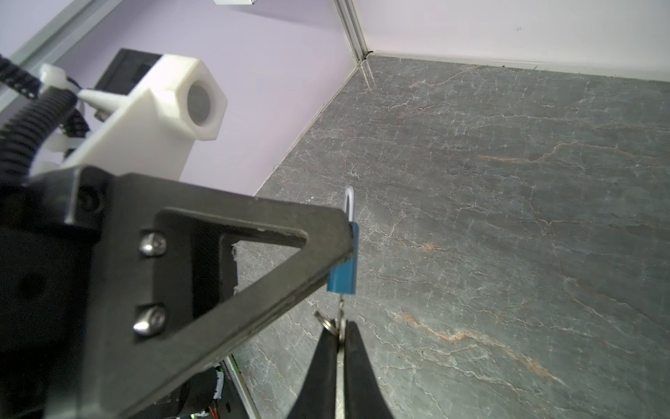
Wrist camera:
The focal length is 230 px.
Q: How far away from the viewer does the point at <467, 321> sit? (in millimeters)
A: 297 millimeters
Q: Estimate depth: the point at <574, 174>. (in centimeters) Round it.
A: 32 centimeters
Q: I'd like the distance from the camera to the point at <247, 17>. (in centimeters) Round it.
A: 49 centimeters
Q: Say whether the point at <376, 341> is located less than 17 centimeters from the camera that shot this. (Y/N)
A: N
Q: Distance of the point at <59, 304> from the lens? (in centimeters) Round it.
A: 6 centimeters
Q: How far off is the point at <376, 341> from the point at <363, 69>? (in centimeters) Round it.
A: 61 centimeters
